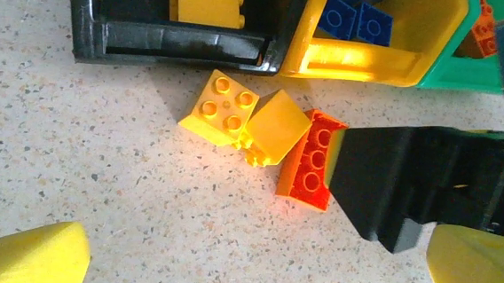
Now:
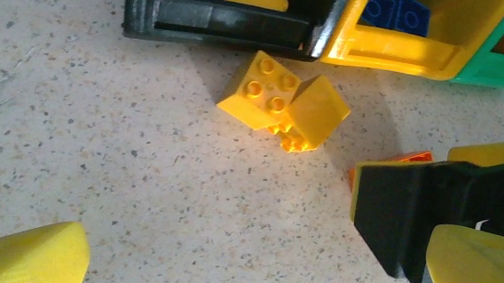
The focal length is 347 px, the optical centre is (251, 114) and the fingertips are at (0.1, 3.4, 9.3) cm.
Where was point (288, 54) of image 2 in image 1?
[247, 70]
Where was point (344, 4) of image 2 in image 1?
[297, 20]
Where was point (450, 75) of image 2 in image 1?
[413, 82]
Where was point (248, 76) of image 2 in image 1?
[203, 96]
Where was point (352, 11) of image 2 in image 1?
[306, 25]
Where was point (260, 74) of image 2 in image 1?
[216, 93]
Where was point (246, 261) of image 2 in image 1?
[213, 278]
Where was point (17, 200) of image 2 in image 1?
out of view
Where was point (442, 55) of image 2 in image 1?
[404, 63]
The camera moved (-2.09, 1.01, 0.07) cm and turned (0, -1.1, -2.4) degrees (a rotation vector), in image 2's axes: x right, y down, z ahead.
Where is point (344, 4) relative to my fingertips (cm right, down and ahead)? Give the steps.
Match in image 1: (297, 20)
Lens distortion: small
Corrected for the turn = (297, 20) rotated by (0, 1.1, 2.4) degrees = (308, 22)
Shift in x = 308 − 344 = -36 px
Pixels from centre = 308 − 251 = 57 px
Depth = (focal length × move right − pixels from centre × move ahead) / shift = (347 × (-2.09) − 57 × 0.07) / (-36) = (-725.23 − 3.99) / (-36) = -729.22 / (-36) = 20.3 cm
Right of the camera = (x − centre x) × depth / focal length = (344 − 251) × 20.3 / 347 = 5.4 cm
Down from the camera = (y − centre y) × depth / focal length = (4 − 114) × 20.3 / 347 = -6.4 cm
Offset = (right, down, depth) − fingertips = (5.4, -6.4, 20.3) − (0.1, 3.4, 9.3) = (5.3, -9.8, 11.0) cm
Between the fingers? no
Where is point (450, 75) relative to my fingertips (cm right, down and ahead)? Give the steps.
Match in image 1: (413, 82)
Lens distortion: small
Corrected for the turn = (413, 82) rotated by (0, 1.1, 2.4) degrees = (422, 89)
Shift in x = 422 − 450 = -28 px
Pixels from centre = 422 − 251 = 171 px
Depth = (focal length × move right − pixels from centre × move ahead) / shift = (347 × (-2.09) − 171 × 0.07) / (-28) = (-725.23 − 11.97) / (-28) = -737.2 / (-28) = 26.3 cm
Right of the camera = (x − centre x) × depth / focal length = (450 − 251) × 26.3 / 347 = 15.1 cm
Down from the camera = (y − centre y) × depth / focal length = (75 − 114) × 26.3 / 347 = -3.0 cm
Offset = (right, down, depth) − fingertips = (15.1, -3.0, 26.3) − (0.1, 3.4, 9.3) = (15.0, -6.4, 17.0) cm
Between the fingers? no
